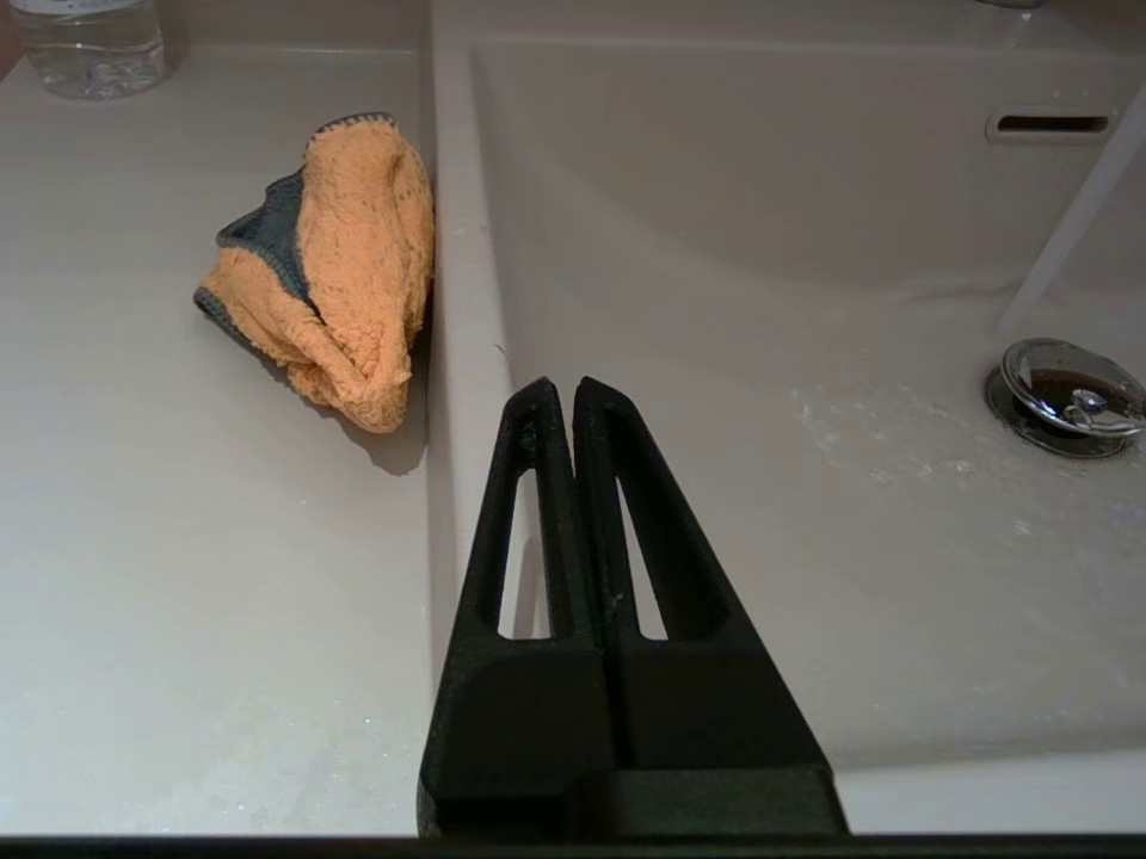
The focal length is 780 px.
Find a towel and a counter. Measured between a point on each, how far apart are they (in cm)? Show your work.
Towel: pixel (325, 270), depth: about 22.0 cm
Counter: pixel (31, 500), depth: about 23.5 cm
Difference across the image: about 11.4 cm
Depth difference = 23.5 - 22.0 = 1.5 cm
Distance = sqrt(difference across the image^2 + depth difference^2) = sqrt(11.4^2 + 1.5^2) = 11.5 cm
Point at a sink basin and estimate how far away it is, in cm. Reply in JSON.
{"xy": [747, 500], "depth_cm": 29.7}
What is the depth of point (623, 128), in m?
0.380
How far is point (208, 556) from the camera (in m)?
0.224
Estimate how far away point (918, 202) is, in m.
0.397
